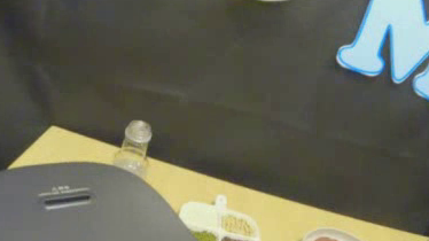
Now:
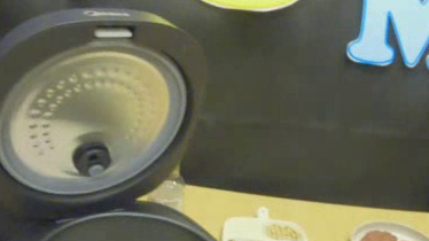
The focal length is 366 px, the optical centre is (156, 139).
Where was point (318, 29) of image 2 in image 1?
[314, 27]
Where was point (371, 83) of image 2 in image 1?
[354, 90]
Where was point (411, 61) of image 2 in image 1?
[398, 77]
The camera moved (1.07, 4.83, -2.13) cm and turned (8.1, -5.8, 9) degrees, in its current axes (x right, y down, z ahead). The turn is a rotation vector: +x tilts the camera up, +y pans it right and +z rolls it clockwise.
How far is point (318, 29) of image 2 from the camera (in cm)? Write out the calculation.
In image 1: (314, 27)
Lens distortion: too large to triangulate
Estimated depth ≈ 71.2 cm
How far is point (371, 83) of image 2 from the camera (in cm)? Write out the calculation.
In image 1: (354, 90)
Lens distortion: too large to triangulate
Estimated depth ≈ 72.7 cm
